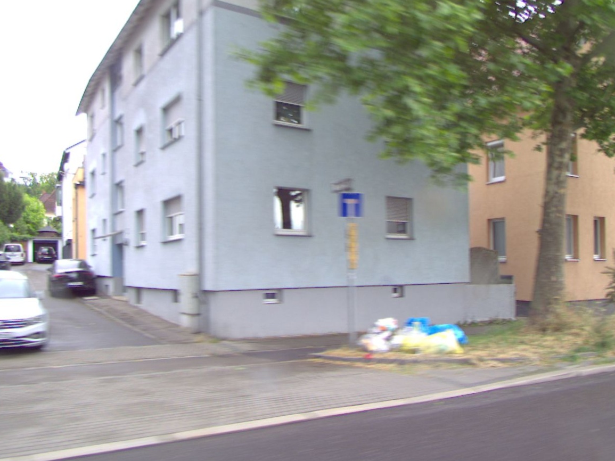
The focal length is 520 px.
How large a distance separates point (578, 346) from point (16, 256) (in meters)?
45.8

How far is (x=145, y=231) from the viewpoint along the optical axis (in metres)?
16.1

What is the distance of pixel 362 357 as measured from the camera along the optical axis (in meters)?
8.50

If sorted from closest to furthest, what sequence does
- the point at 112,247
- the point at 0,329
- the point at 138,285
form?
the point at 0,329 < the point at 138,285 < the point at 112,247

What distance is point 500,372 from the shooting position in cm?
727

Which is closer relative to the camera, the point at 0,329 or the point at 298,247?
the point at 0,329

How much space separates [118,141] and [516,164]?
14955mm

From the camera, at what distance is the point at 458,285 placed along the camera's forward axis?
16.8 meters

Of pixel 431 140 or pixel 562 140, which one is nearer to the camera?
pixel 431 140

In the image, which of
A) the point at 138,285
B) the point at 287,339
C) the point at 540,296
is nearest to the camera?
the point at 540,296

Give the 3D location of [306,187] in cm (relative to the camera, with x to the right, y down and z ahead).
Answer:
(-5, -105, 1364)

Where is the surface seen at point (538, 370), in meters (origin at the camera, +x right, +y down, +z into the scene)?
(3.16, 1.86, 7.32)

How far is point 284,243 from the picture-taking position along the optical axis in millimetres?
13080

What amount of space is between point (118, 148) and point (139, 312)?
23.6 feet

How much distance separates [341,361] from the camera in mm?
8488

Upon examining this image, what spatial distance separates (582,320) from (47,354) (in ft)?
32.4

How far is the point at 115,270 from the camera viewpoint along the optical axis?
20.2 m

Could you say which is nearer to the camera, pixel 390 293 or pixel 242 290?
pixel 242 290

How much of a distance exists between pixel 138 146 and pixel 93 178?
657cm

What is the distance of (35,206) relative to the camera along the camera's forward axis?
2511 inches

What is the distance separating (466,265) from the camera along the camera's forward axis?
17142 mm

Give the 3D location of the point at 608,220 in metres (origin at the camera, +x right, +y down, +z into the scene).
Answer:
(11.98, -0.33, 21.82)

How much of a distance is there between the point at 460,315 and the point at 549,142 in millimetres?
7315
